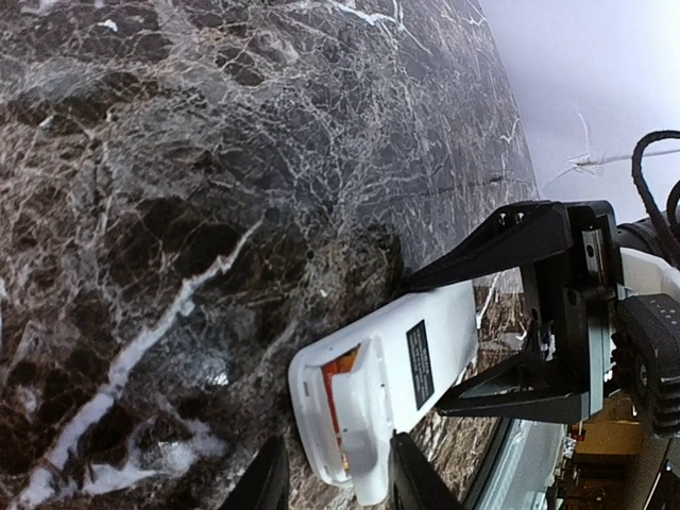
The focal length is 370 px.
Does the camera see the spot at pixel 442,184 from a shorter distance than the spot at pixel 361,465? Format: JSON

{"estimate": false}

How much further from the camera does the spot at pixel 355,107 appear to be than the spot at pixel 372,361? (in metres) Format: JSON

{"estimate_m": 0.047}

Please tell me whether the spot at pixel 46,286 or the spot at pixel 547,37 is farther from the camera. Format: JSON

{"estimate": "spot at pixel 547,37"}

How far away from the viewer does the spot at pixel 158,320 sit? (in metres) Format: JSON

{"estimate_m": 0.086}

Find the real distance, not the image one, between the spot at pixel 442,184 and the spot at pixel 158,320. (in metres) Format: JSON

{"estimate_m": 0.191}

